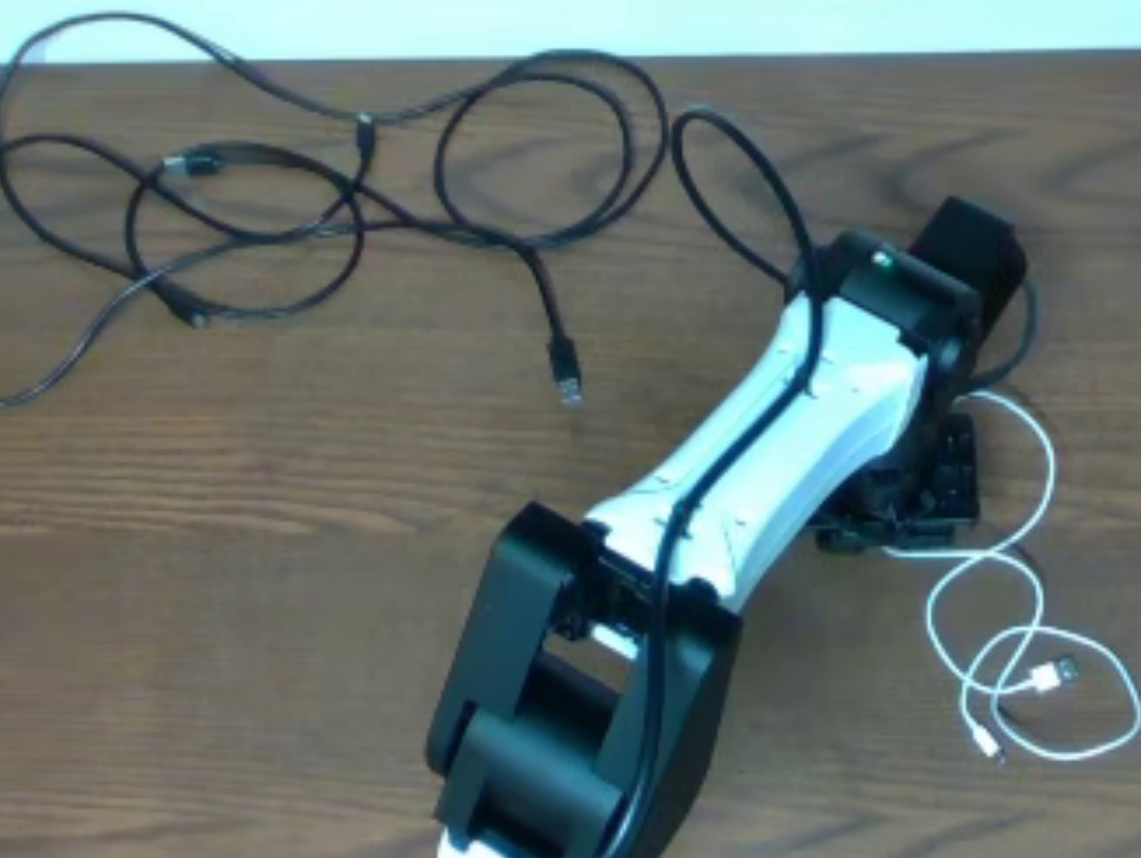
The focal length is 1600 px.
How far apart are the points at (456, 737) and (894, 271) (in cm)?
27.4
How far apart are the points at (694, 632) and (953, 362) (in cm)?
21.2
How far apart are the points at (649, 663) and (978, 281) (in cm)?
30.9
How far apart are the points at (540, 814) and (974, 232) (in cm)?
36.0
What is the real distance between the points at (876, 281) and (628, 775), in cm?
25.0
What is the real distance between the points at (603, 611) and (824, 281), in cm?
18.5
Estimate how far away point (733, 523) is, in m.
0.584
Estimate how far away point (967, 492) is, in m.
0.848
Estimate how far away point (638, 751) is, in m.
0.557
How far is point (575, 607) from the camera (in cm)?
59.4
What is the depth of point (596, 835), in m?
0.575
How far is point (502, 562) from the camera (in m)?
0.556
